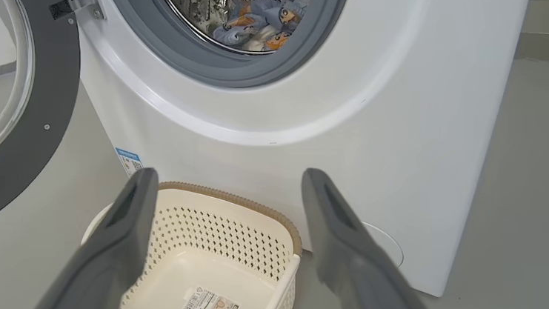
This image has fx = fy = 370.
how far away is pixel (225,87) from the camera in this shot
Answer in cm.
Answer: 46.9 cm
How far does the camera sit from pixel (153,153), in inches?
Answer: 24.1 in
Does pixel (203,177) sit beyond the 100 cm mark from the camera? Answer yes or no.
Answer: no
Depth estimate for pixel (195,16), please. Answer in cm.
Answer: 63.2 cm
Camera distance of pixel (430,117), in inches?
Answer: 13.9 in
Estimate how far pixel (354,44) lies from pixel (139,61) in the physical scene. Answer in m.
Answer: 0.313 m
